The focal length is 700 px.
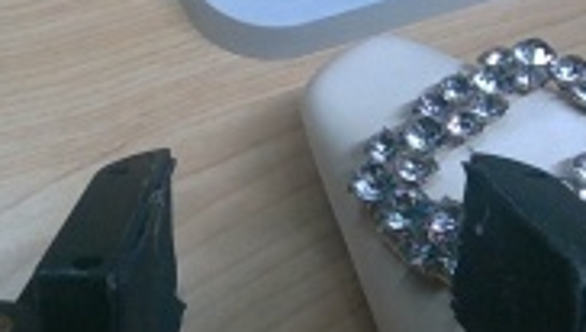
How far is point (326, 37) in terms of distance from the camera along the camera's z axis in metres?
0.18

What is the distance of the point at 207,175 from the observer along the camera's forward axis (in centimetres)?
16.1

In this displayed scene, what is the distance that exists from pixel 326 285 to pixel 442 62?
5.3 centimetres

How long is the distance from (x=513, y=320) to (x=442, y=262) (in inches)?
1.13

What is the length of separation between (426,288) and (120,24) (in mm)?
107

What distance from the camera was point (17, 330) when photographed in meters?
0.07

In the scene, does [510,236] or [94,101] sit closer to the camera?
[510,236]

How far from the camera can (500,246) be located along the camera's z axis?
0.09m

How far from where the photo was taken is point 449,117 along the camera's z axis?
0.430 feet

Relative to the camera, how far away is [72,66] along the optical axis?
0.561 feet

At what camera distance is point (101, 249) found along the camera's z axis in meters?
0.08

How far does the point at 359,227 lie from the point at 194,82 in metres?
0.07

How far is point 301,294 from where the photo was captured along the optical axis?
150 millimetres

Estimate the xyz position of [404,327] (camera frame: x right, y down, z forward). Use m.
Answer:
(0.020, 0.029, 0.125)

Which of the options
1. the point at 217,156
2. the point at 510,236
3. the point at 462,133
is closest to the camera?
the point at 510,236

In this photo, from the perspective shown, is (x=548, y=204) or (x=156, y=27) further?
(x=156, y=27)

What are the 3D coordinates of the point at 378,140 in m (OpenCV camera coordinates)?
(0.015, -0.005, 0.129)
